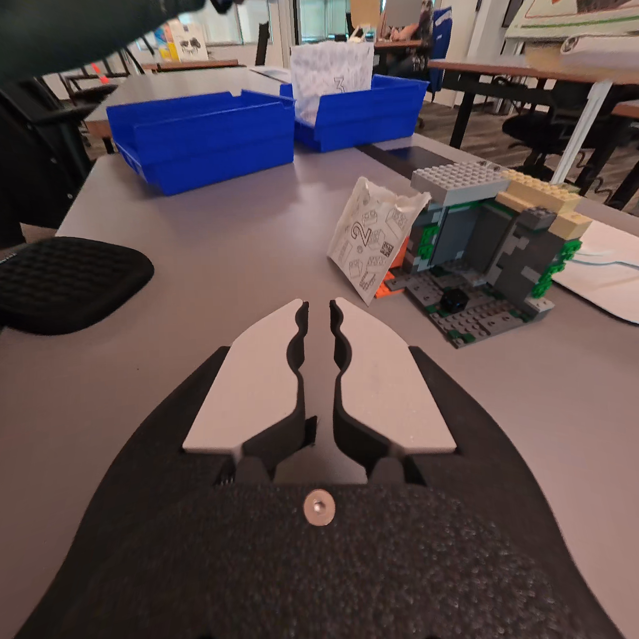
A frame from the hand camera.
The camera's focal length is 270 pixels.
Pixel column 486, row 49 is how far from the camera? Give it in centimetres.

Approximately 377.2 cm.

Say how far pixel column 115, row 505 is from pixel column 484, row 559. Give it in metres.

Approximately 0.068 m.

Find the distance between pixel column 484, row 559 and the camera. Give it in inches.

Approximately 1.7 in.

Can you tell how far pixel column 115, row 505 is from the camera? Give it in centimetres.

Approximately 5.3 cm.

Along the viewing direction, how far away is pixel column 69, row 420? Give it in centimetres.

Approximately 19.0 cm.

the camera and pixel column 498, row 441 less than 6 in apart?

Yes.

